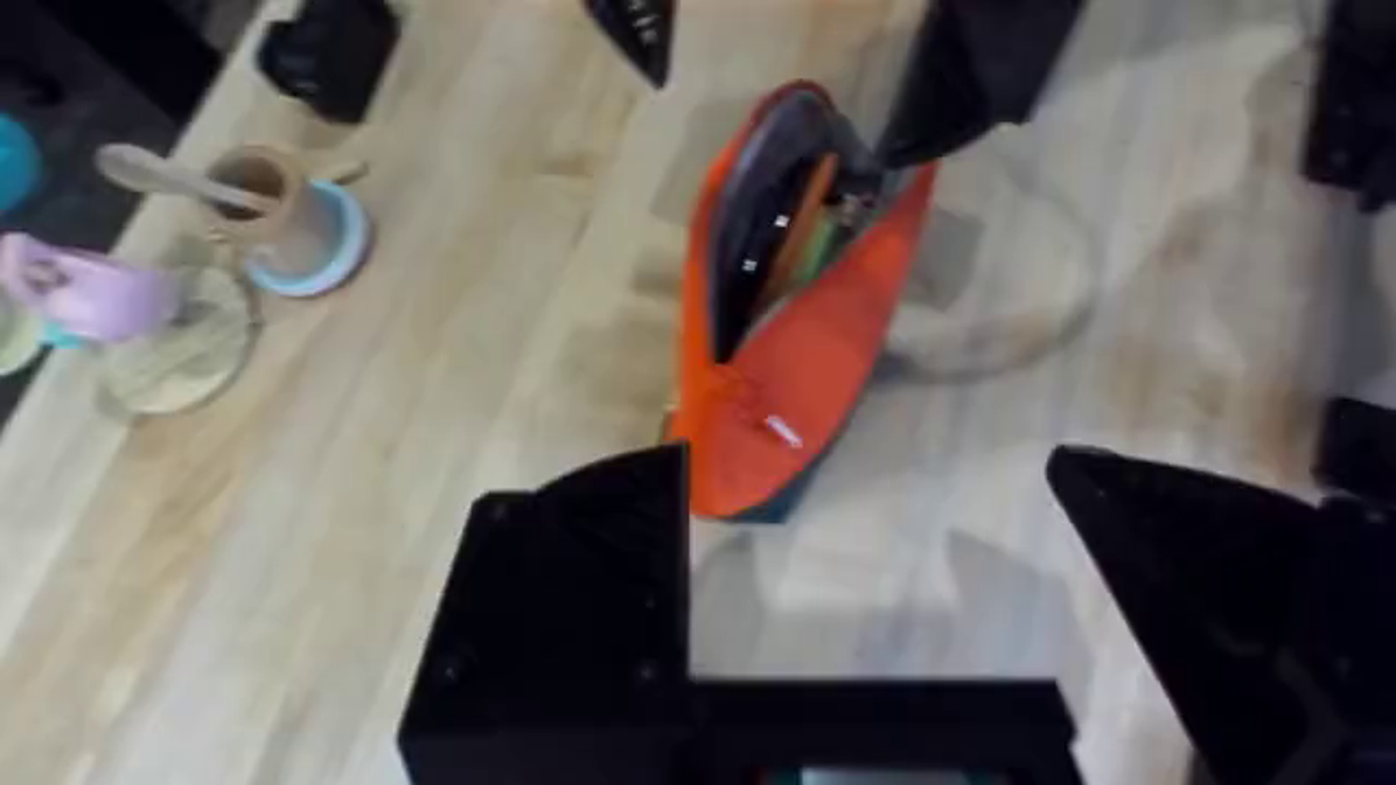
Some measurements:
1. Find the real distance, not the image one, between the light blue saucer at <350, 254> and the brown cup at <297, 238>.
3.4 centimeters.
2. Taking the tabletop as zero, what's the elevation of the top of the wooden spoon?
11.6 centimeters.
